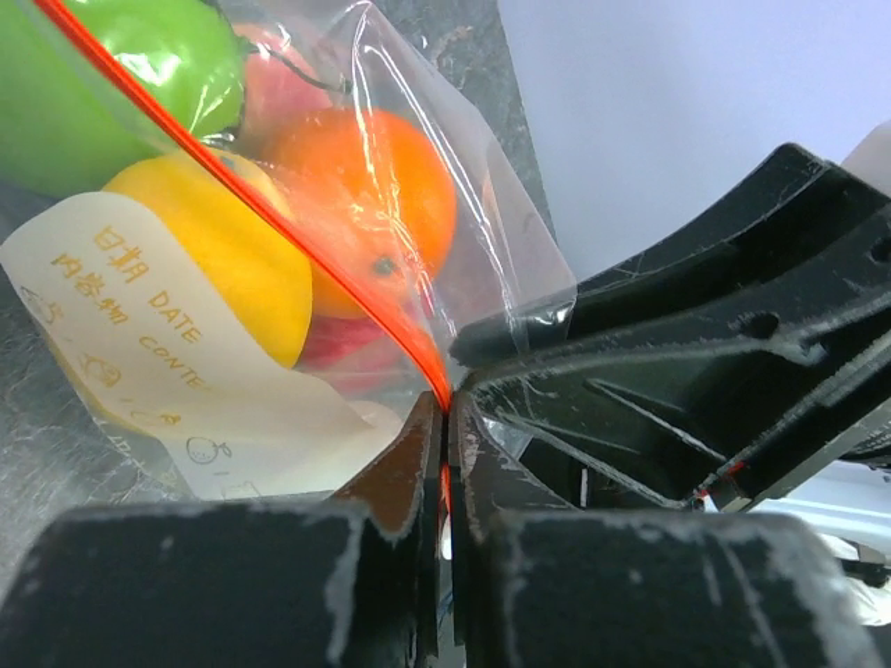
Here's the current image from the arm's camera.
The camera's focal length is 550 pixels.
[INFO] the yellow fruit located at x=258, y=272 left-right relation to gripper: left
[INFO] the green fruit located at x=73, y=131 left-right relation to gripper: left
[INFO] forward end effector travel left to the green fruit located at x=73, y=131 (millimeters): 67
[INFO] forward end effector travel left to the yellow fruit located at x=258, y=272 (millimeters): 30
